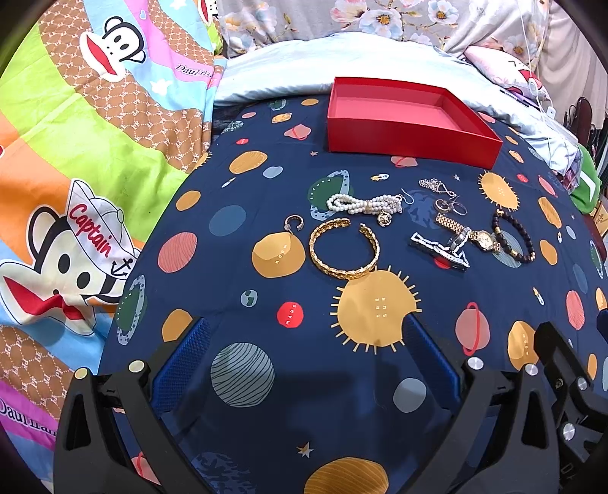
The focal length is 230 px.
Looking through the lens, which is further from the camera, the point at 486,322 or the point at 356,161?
the point at 356,161

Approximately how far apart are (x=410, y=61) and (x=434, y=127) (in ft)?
2.318

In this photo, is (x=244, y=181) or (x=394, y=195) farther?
(x=244, y=181)

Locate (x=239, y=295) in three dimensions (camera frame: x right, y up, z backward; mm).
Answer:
(-51, -39, -178)

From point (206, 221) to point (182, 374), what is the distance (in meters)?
0.183

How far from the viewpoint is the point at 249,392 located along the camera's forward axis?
0.133 m

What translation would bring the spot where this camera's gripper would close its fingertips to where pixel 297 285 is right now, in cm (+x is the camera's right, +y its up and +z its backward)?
(-0.5, 0.5, -4.9)

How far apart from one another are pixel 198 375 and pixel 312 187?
206 millimetres

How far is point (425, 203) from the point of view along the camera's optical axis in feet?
0.714

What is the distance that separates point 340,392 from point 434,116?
0.459 metres

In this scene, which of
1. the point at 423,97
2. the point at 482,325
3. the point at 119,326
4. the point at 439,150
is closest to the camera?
the point at 482,325

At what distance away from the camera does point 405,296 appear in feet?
0.538

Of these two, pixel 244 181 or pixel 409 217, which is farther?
pixel 244 181

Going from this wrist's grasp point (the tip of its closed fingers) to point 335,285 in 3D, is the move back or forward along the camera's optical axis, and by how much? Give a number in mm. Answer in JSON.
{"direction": "forward", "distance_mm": 46}

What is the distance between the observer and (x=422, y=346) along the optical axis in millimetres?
85

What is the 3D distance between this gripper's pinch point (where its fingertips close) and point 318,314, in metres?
0.038

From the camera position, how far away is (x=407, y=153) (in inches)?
10.19

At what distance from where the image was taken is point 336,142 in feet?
0.875

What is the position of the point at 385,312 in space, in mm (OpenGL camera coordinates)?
(59, -48, -159)

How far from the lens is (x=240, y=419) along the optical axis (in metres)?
0.121

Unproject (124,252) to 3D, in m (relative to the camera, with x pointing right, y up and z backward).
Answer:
(-0.246, -0.008, -0.252)

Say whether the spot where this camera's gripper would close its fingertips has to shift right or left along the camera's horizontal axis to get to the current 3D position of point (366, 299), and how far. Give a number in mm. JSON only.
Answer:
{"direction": "right", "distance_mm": 47}

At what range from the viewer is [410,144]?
9.74 inches

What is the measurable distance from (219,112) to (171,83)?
0.154 m

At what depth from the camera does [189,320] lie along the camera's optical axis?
167 millimetres

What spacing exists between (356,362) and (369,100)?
454 millimetres

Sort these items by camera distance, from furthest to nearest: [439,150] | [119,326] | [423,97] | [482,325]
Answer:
[423,97], [439,150], [119,326], [482,325]
